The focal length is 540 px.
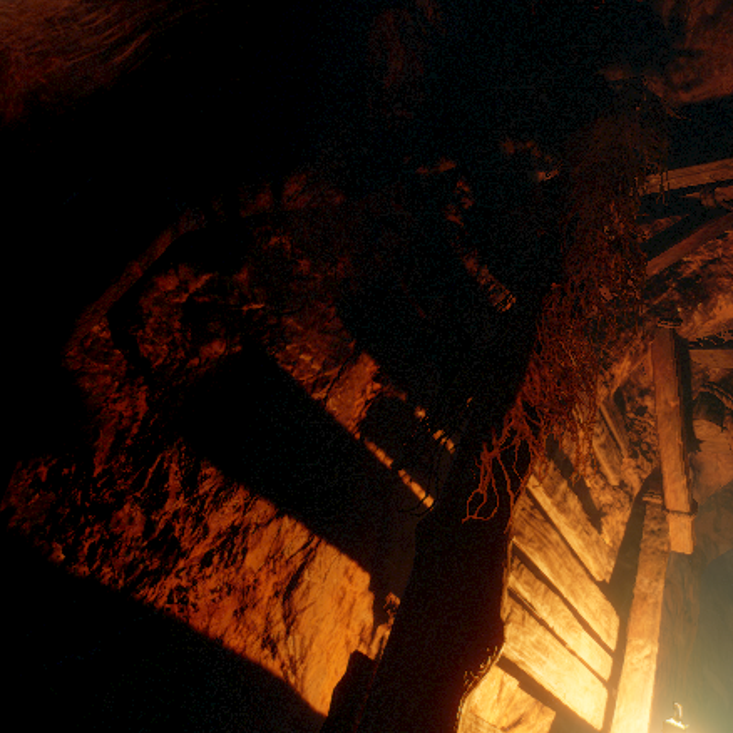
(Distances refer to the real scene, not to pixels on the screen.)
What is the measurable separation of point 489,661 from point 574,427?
85 cm

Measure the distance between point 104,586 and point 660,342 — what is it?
377 cm

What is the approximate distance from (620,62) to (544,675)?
363cm

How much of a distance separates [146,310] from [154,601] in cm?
92

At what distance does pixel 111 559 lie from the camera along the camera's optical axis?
173 cm

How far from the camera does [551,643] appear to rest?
3.13 meters

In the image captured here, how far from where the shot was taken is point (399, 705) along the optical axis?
1.78 meters

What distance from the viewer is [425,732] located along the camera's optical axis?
1.73m

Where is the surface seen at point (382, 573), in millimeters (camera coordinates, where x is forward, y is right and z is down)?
(2840, 99, 1032)

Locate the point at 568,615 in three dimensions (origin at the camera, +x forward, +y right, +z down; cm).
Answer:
(333, 125, 151)

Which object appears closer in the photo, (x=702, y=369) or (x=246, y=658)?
(x=246, y=658)

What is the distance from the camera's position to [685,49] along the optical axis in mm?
2809

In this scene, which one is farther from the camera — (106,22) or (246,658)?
(246,658)

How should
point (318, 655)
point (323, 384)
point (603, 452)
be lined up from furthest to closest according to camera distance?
point (603, 452) → point (318, 655) → point (323, 384)

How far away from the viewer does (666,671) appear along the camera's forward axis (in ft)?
19.6

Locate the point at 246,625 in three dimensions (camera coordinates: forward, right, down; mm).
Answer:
(2168, -431, 952)

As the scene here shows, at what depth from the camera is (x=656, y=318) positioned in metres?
3.80

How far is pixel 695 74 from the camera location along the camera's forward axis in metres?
2.89

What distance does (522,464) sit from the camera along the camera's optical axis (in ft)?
6.93

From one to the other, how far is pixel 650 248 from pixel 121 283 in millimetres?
3243

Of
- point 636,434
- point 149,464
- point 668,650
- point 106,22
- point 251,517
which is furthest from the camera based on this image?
point 668,650

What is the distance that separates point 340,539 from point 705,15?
10.9 ft
